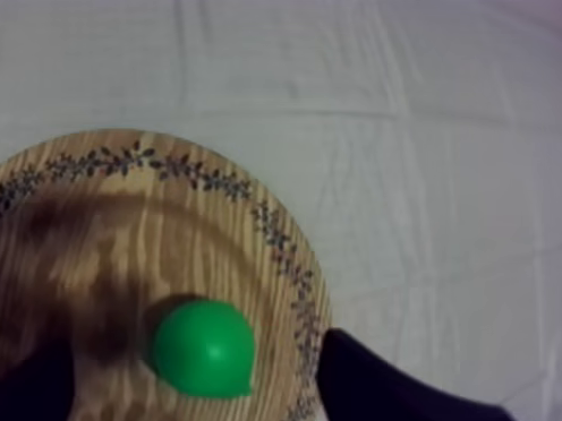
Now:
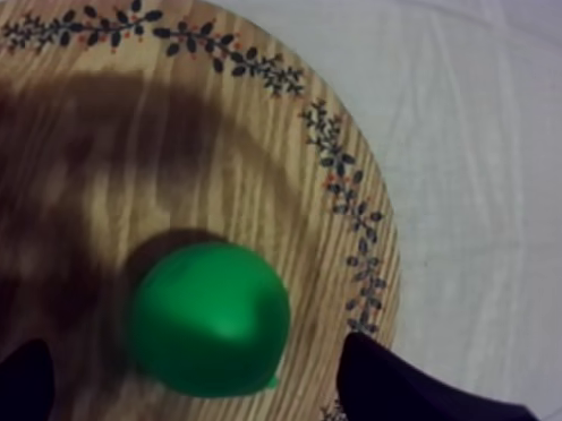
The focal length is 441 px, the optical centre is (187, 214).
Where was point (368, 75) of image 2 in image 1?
[298, 175]
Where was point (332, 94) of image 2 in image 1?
[271, 195]
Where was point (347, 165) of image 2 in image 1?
[285, 242]
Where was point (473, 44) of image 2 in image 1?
[380, 135]
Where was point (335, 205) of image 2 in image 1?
[279, 269]
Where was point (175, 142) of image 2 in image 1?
[169, 237]
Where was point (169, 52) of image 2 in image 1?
[161, 178]
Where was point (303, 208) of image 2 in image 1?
[257, 273]
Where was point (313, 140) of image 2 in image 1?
[260, 228]
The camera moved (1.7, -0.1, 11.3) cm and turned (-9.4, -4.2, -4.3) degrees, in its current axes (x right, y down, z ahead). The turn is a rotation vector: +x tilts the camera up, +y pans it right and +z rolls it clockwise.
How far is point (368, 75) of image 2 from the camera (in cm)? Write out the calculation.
In image 1: (298, 175)
Lens distortion: too large to triangulate
Depth by eye ≈ 23.7 cm
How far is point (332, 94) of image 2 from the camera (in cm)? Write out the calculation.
In image 1: (271, 195)
Lens distortion: too large to triangulate
Depth by eye ≈ 22.2 cm
